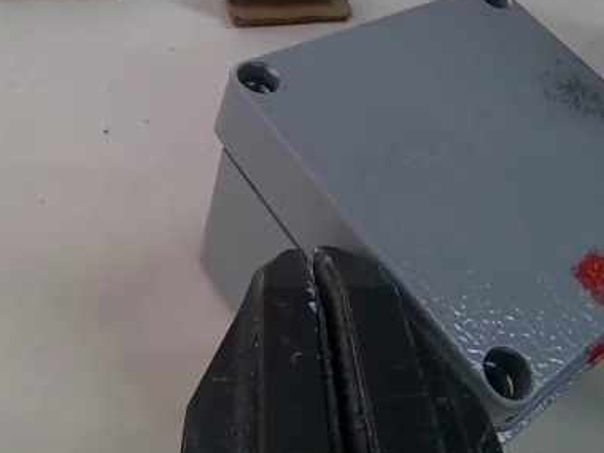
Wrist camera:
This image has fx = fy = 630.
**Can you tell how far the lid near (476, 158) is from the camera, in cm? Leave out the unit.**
11.4

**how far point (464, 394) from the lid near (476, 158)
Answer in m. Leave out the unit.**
0.055

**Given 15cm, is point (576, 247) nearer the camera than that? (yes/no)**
Yes.

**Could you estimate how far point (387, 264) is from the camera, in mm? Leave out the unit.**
95

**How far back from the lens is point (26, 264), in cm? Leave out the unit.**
13.7

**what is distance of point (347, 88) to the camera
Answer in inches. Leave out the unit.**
4.5

